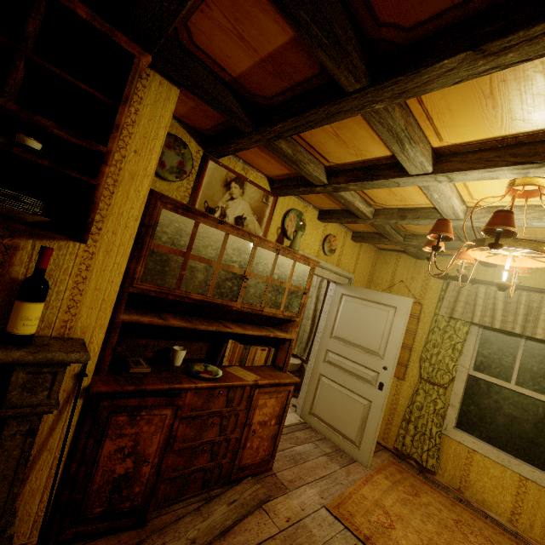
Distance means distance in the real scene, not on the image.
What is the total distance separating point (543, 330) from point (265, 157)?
3.47 metres

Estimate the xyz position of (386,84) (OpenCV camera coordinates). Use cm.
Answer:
(50, -82, 119)

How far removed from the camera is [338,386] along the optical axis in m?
3.75

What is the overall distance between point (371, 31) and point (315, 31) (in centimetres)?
25

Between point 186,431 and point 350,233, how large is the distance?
10.7ft

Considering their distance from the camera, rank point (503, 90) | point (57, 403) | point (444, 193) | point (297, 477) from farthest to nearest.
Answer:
1. point (297, 477)
2. point (444, 193)
3. point (57, 403)
4. point (503, 90)

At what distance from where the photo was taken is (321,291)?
5.21 meters

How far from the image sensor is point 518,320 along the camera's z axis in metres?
3.11

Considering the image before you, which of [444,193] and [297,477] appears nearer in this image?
[444,193]

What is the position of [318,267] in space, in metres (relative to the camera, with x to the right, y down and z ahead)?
(0.63, -0.06, 3.67)

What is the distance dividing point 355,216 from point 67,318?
2.79 meters

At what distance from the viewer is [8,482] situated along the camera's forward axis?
1.32 metres

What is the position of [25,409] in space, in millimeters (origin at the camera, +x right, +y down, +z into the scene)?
(-1164, 645, 1286)

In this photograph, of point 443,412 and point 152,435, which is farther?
point 443,412

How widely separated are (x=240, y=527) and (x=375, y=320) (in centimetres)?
255

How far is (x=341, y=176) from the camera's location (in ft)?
7.59

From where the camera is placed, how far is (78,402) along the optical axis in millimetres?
1591

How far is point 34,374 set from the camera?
1300 millimetres

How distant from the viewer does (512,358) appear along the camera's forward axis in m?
3.26

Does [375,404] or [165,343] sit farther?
[375,404]

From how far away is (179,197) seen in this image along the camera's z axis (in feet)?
7.72

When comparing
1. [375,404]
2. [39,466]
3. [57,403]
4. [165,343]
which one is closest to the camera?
[57,403]

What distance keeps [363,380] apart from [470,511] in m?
1.69
